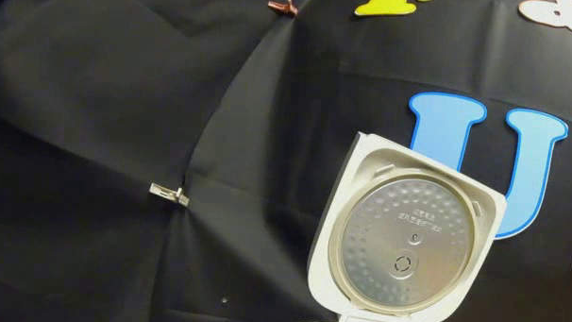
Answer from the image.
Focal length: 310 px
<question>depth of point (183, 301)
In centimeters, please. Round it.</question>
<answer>62 cm.</answer>
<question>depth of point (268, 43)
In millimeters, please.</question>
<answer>877 mm.</answer>
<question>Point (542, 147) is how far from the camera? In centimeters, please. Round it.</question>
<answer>43 cm.</answer>
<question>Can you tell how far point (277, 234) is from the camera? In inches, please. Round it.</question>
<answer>28 in.</answer>
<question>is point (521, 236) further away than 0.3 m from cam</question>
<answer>Yes.</answer>
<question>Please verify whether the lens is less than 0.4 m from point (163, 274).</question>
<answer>No.</answer>
